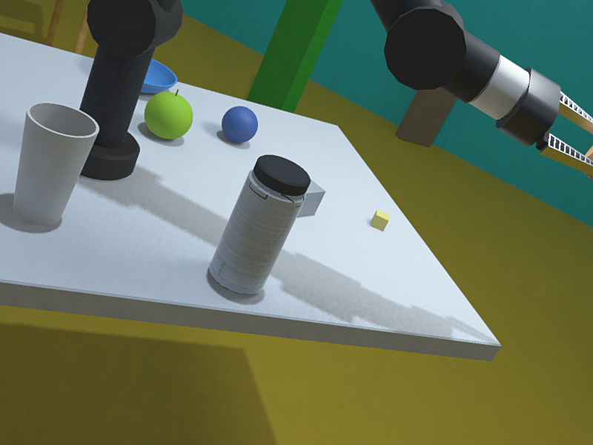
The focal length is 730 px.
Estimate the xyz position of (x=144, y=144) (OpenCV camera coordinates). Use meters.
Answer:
(-0.210, -0.108, 1.015)

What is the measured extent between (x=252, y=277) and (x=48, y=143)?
9.71 inches

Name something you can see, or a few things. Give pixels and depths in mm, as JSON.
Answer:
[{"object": "jar", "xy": [259, 224], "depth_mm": 750}, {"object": "ball", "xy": [239, 124], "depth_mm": 1112}]

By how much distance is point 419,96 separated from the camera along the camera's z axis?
3.734 m

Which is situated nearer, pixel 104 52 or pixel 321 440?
pixel 104 52

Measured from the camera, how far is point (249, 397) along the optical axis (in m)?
1.693

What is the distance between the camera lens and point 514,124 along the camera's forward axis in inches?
29.75

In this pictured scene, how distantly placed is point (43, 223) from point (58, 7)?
6.980 feet

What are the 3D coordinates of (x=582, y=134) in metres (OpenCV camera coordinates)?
(1.470, -0.451, 3.761)

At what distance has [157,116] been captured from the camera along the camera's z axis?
101.7 cm

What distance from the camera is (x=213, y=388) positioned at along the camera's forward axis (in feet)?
5.476

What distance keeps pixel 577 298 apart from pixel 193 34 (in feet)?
7.700

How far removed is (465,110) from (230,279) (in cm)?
333.0

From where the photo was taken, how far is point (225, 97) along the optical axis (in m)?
1.302

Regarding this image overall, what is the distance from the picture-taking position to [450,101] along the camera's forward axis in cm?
379.6

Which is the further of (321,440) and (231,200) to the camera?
(321,440)

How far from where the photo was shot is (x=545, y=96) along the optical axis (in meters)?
0.754

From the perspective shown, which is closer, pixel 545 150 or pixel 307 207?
pixel 545 150
